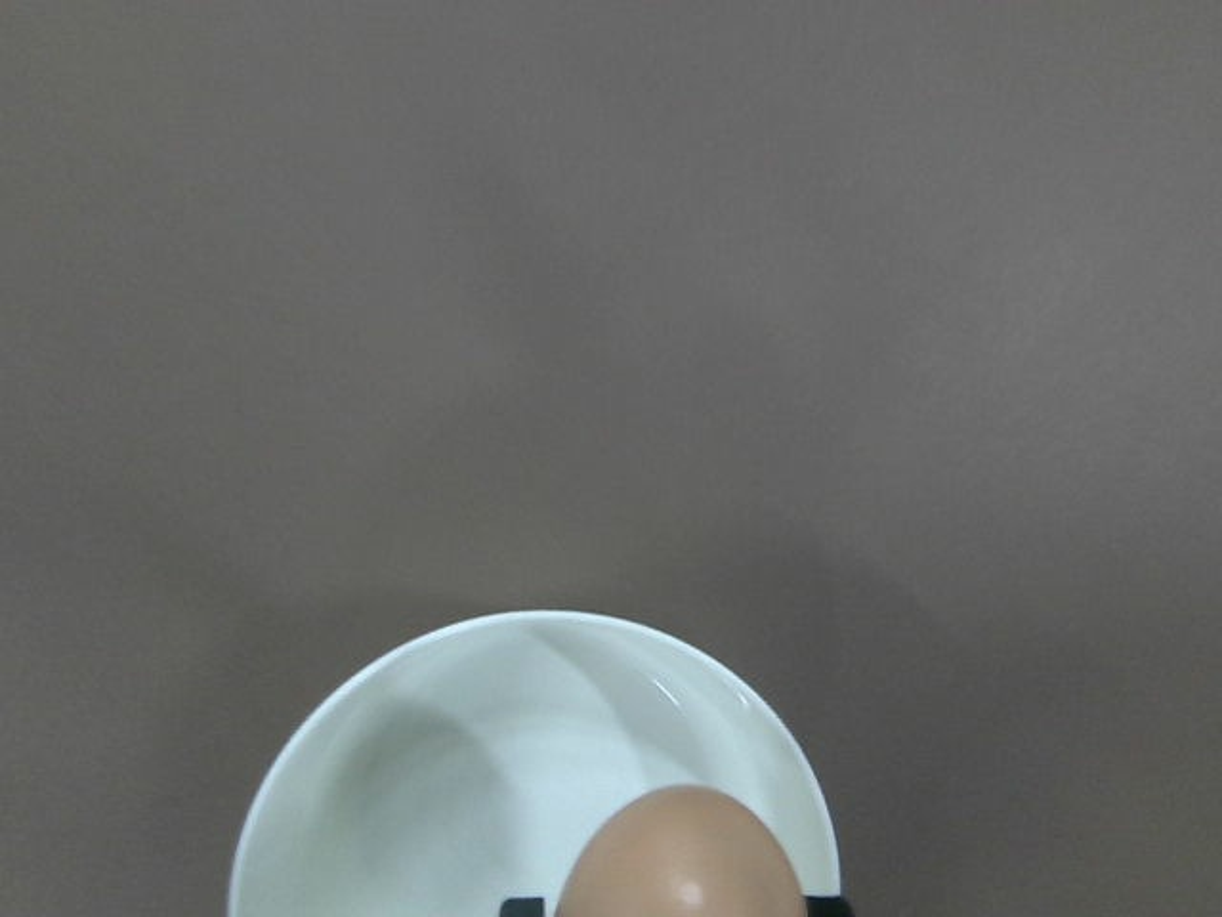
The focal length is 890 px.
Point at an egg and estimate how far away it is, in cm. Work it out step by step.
Location: (686, 856)
Edge pixels: (583, 852), (783, 852)
Apparent size = 783 - 583 = 200 px
Physical size ≈ 3.6 cm
Distance = focal length · physical size / apparent size = 890 · 3.6 / 200 = 16.0 cm
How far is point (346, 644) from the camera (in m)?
0.196
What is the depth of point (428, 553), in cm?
19.6
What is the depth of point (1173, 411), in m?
0.212
